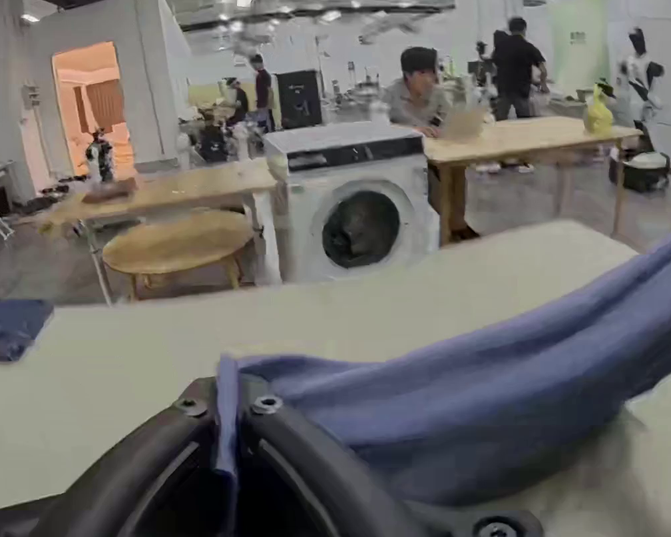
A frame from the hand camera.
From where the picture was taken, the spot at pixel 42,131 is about 4422mm away.
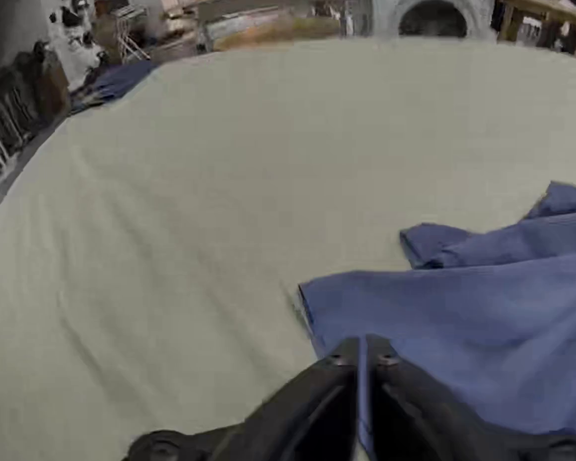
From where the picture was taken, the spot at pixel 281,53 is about 536mm away.
